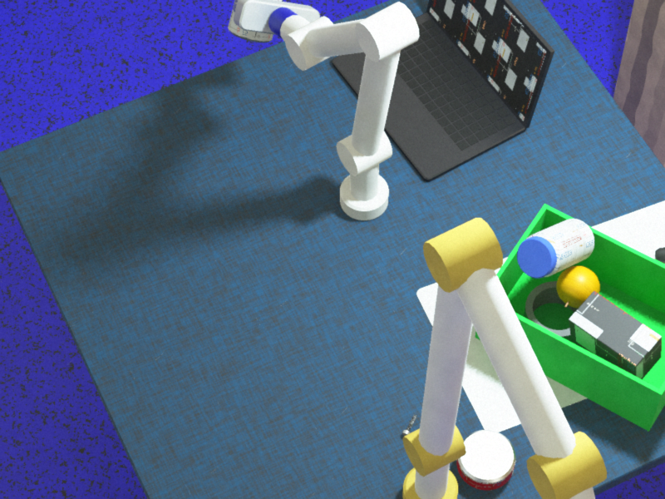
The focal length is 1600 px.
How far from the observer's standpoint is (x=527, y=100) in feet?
8.698

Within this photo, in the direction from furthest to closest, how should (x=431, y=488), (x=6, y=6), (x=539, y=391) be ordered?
1. (x=6, y=6)
2. (x=431, y=488)
3. (x=539, y=391)

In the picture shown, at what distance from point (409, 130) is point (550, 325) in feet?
1.400

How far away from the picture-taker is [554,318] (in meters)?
2.501

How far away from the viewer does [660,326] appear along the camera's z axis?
98.08 inches

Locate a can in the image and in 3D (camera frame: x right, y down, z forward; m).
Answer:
[487, 460], at (0.226, 0.307, 2.341)

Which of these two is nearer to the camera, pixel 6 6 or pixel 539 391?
pixel 539 391

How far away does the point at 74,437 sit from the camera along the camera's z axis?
3.164m

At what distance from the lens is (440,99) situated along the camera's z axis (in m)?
2.722

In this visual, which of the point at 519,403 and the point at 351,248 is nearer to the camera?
the point at 519,403

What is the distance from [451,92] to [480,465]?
0.701 m

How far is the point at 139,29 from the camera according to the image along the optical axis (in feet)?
12.196

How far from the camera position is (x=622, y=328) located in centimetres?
234.5

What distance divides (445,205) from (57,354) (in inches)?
40.30

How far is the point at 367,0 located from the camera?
147.78 inches

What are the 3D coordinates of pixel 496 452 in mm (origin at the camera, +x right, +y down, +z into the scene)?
(240, 297, 2347)

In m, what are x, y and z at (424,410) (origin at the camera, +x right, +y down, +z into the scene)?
(0.119, 0.209, 2.082)

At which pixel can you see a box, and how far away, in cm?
(615, 336), 234.1 cm

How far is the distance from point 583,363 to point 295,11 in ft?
2.345
